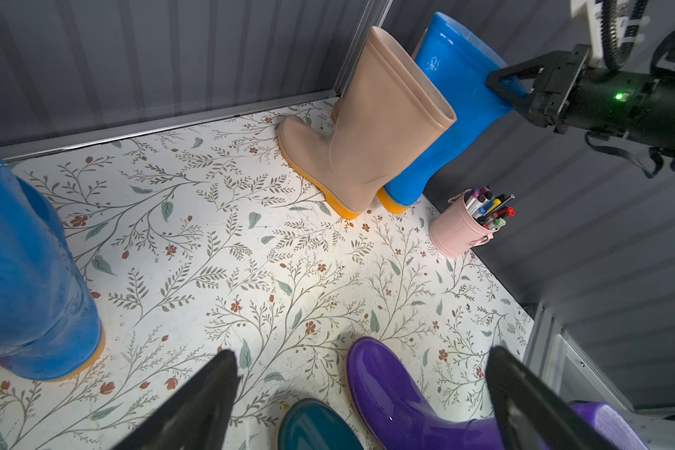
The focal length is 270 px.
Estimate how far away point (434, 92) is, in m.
0.36
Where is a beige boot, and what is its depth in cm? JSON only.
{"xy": [396, 112], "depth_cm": 36.4}
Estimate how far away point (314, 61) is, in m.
0.65
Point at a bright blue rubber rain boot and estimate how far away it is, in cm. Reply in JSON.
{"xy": [456, 59], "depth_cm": 37.1}
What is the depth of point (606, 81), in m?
0.27
